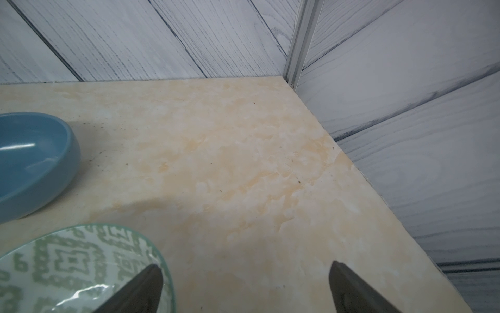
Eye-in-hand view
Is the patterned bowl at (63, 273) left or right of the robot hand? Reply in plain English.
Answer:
Should be left.
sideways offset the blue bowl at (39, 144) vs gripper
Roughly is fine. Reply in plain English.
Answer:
23 cm to the left or so.
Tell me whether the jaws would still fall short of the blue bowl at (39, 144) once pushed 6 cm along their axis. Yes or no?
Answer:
yes
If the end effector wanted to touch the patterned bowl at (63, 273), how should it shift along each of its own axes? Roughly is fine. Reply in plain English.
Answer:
Move 12 cm to the left, 2 cm down and 1 cm forward.
